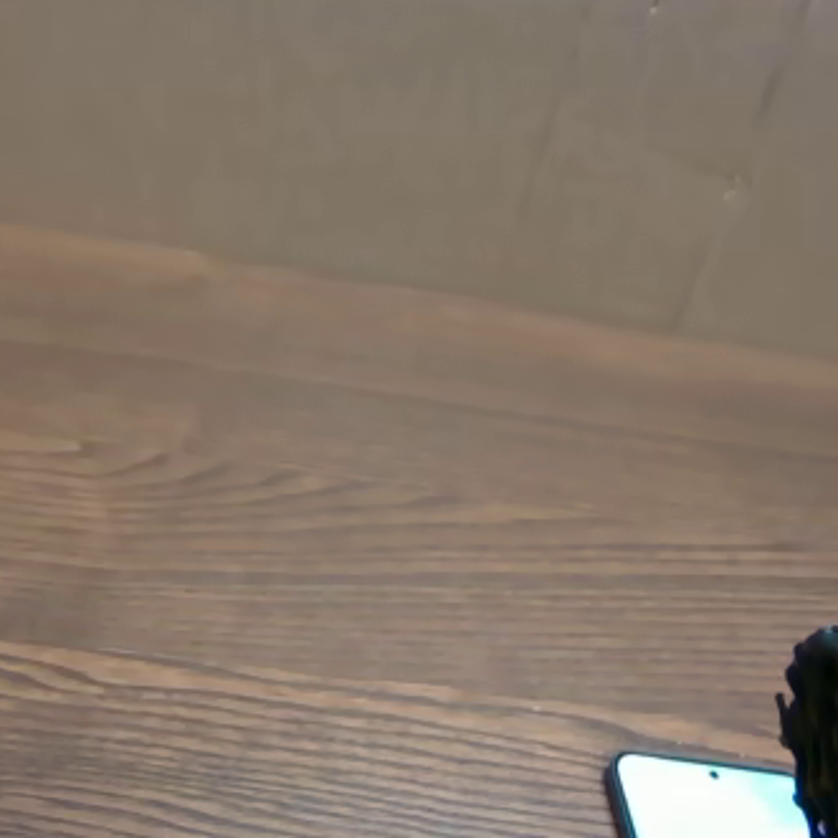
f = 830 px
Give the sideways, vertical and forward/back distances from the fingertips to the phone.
Right: 11.3 centimetres, down: 17.4 centimetres, forward: 11.5 centimetres
